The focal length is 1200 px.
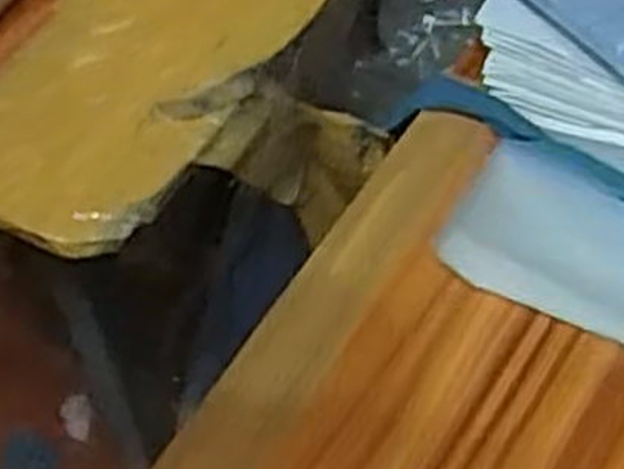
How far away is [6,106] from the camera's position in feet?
1.57

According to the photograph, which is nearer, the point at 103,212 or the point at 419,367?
the point at 419,367

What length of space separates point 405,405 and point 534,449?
4.3cm

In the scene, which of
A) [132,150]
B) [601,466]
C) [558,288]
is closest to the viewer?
[601,466]

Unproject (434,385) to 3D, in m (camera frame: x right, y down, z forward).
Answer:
(0.040, 0.049, 0.386)

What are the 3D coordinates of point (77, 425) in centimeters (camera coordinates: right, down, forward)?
(-26.7, 21.9, 142.6)

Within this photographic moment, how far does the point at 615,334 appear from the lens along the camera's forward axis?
39.0 cm

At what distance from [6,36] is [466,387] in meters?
0.24

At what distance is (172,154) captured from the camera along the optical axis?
450mm

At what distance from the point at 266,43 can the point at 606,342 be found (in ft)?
0.61

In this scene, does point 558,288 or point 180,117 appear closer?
point 558,288

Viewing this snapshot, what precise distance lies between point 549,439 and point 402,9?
25.4 cm

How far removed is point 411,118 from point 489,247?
7.8 centimetres

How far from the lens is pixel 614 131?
43.7 centimetres

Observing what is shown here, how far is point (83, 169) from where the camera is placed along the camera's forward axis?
451 mm

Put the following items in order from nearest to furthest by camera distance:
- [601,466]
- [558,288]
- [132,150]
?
[601,466]
[558,288]
[132,150]

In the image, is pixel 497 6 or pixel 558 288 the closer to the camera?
pixel 558 288

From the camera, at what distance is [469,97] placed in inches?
18.05

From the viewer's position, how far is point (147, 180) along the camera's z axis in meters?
0.44

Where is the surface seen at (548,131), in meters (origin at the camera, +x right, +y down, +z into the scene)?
(0.090, -0.039, 0.447)

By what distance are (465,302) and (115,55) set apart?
0.604 feet

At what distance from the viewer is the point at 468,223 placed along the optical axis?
0.41 meters

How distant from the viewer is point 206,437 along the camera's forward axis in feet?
1.25
